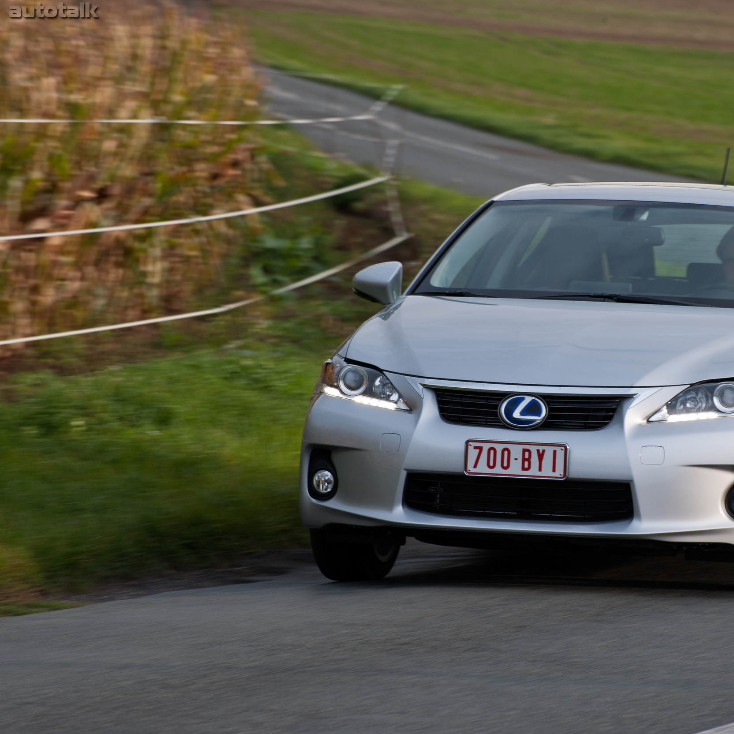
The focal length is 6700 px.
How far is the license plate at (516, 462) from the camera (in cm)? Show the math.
Edges: (465, 456), (566, 462)
Actual size ≈ 34.2 cm
Apparent size = √((566 − 465)² + (462 − 456)²) = 101 px
Distance = focal length × actual size / apparent size = 6700 × 34.2 / 101 = 2268.7 cm
